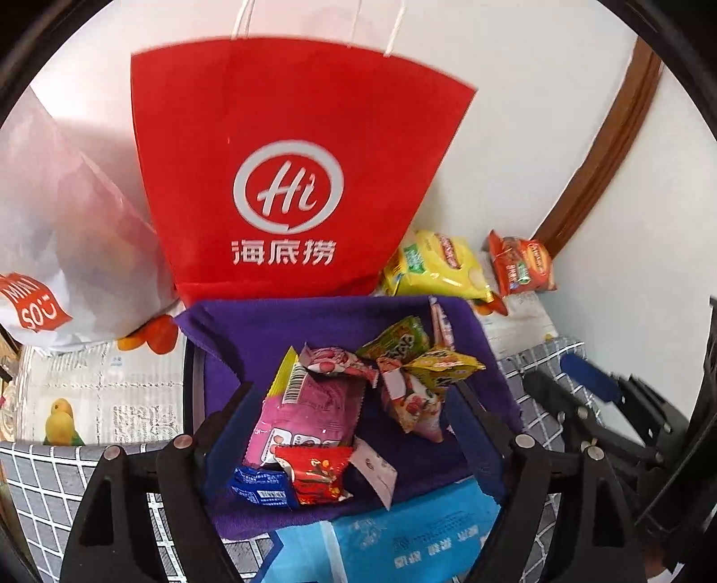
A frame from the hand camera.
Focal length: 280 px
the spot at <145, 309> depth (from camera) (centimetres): 23.4
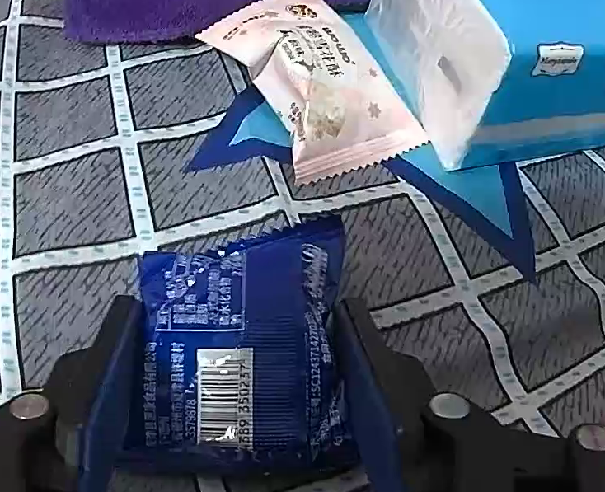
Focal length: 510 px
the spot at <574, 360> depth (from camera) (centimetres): 12.9
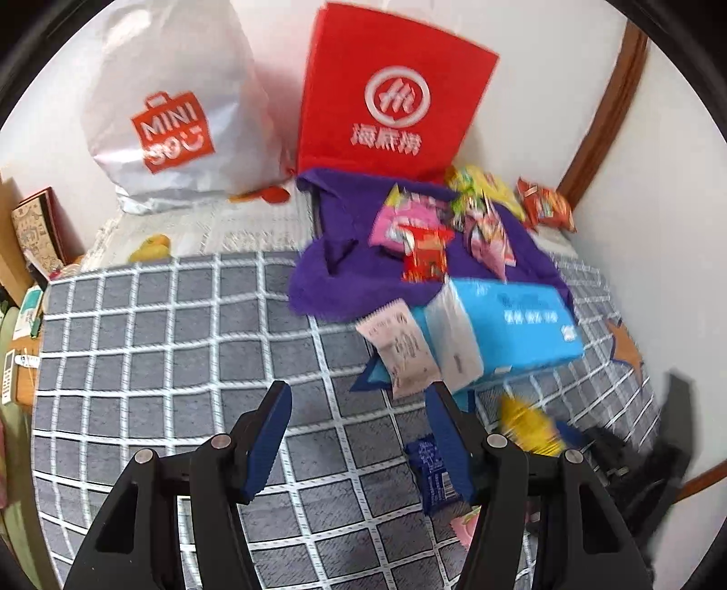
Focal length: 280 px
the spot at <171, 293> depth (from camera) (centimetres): 20.9
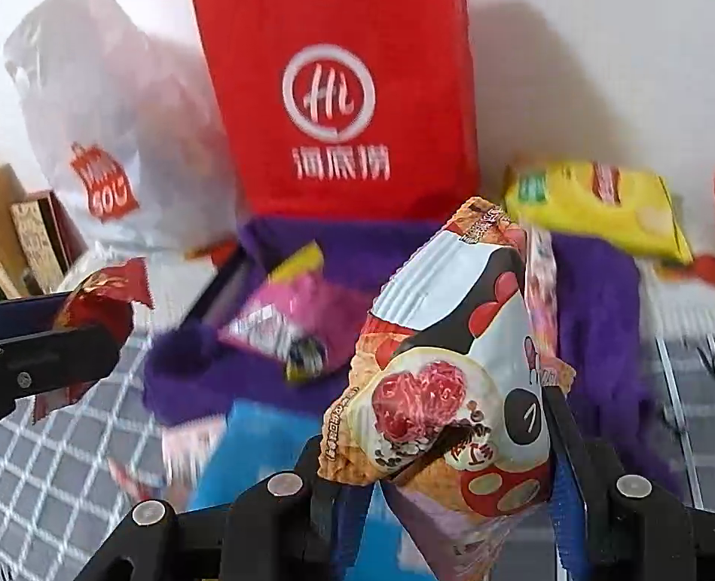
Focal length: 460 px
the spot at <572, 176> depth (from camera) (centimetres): 39.2
